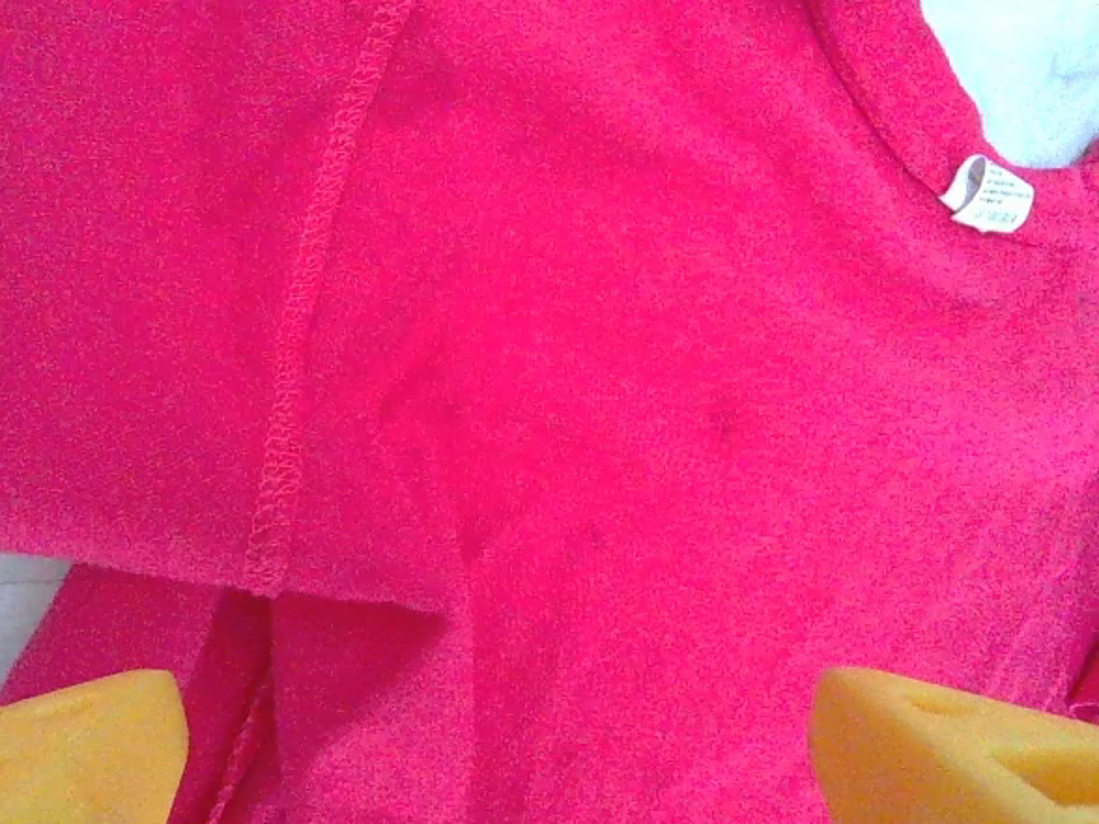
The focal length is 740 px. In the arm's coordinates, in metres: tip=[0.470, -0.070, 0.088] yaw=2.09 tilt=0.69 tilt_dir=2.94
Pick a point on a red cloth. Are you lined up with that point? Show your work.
Red cloth: pixel (541, 337)
Spot straight below the gripper: (353, 625)
Offset right in the image ≈ 0.045 m
Offset up in the image ≈ 0.059 m
Image right, in the arm's axes = (cos(yaw), sin(yaw)) = (cos(2.09), sin(2.09)) = (-0.496, 0.868)
Image up, in the arm's axes = (-sin(yaw), cos(yaw)) = (-0.868, -0.496)
Move = offset right · image right + offset up · image up = 0.045 · (-0.496, 0.868) + 0.059 · (-0.868, -0.496) = (-0.074, 0.010) m
Goal = tip + move = (0.470, -0.070) + (-0.074, 0.010) = (0.396, -0.060) m
Distance to move = √((-0.074)² + 0.010²) = 0.075 m
Lined up (within 0.02 m)? 0.075 ≥ 0.02, so no
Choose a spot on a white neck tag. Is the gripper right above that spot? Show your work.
White neck tag: pixel (989, 200)
Spot straight below the gripper: (353, 625)
Offset right in the image ≈ 0.213 m
Offset up in the image ≈ 0.117 m
Image right, in the arm's axes = (cos(yaw), sin(yaw)) = (cos(2.09), sin(2.09)) = (-0.496, 0.868)
Image up, in the arm's axes = (-sin(yaw), cos(yaw)) = (-0.868, -0.496)
Move = offset right · image right + offset up · image up = 0.213 · (-0.496, 0.868) + 0.117 · (-0.868, -0.496) = (-0.207, 0.127) m
Goal = tip + move = (0.470, -0.070) + (-0.207, 0.127) = (0.263, 0.057) m
Distance to move = √((-0.207)² + 0.127²) = 0.243 m
Lined up (within 0.02 m)? 0.243 ≥ 0.02, so no
